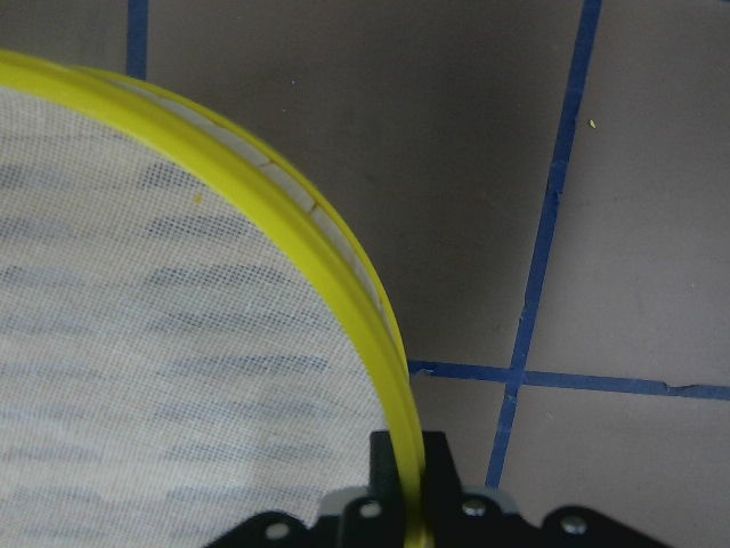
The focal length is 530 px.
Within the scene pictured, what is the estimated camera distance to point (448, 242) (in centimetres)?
31.3

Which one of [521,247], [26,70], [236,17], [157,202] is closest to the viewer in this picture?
[26,70]

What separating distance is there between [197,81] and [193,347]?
17.0 cm

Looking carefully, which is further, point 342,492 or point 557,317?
point 557,317

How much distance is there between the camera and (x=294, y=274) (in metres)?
0.155

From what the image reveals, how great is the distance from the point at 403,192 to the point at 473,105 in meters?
0.061

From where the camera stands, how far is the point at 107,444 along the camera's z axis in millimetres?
182

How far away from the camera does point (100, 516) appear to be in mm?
186

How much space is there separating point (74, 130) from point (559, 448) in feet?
1.107

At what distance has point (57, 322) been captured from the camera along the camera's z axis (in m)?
0.168

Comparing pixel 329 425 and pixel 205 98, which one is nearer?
pixel 329 425

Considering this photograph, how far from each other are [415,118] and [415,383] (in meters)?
0.161

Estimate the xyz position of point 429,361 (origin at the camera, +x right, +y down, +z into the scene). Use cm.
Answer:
(4.0, 5.4, 33.3)

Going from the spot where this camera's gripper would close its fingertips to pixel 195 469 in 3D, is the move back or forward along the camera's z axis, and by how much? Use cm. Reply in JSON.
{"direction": "forward", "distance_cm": 2.1}

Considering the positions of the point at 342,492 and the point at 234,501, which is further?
the point at 234,501

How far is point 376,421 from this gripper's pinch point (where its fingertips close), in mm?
16

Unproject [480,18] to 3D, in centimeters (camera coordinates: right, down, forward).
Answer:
(6.1, -13.7, 28.1)

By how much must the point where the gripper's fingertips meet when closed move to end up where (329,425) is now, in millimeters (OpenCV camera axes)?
(-24, -10, 9)

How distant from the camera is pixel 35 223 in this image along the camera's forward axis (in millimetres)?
155

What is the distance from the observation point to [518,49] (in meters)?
0.287

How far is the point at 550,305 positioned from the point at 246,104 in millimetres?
214

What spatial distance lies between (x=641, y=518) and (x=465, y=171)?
0.929ft

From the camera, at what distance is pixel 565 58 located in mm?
290

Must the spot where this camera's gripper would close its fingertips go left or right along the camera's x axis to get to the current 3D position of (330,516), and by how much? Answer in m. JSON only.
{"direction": "left", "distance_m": 0.020}

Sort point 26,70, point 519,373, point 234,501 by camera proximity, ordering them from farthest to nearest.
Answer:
point 519,373, point 234,501, point 26,70

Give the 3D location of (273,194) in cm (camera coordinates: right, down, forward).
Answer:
(-2.1, -1.8, 11.9)

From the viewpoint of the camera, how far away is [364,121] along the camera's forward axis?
0.955ft
